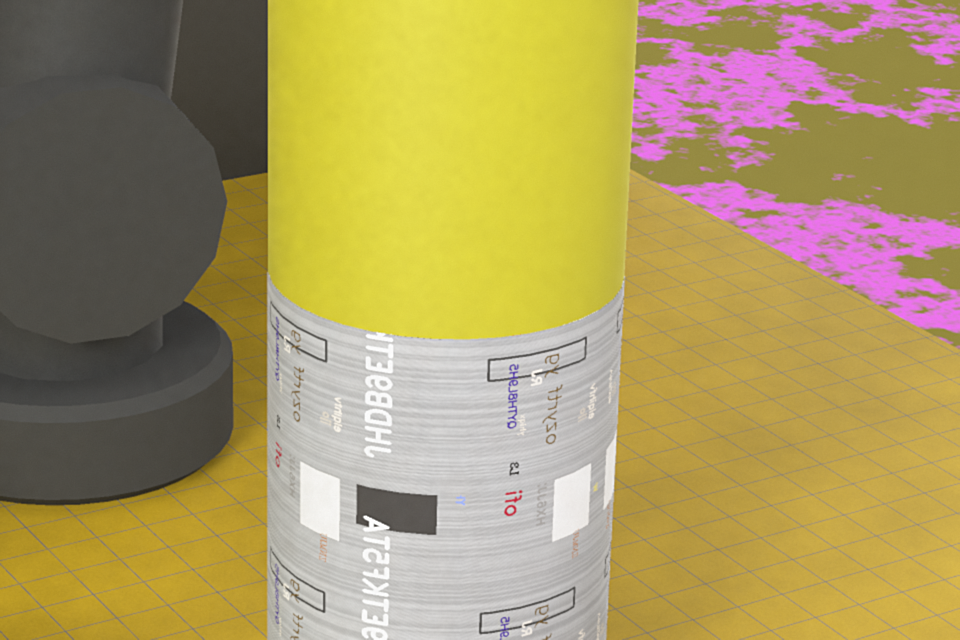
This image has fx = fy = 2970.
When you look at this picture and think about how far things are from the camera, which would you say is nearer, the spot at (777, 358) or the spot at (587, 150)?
The spot at (587, 150).
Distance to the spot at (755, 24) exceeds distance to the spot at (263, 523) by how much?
114.7 in.
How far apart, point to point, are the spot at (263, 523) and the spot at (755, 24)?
117.3 in.
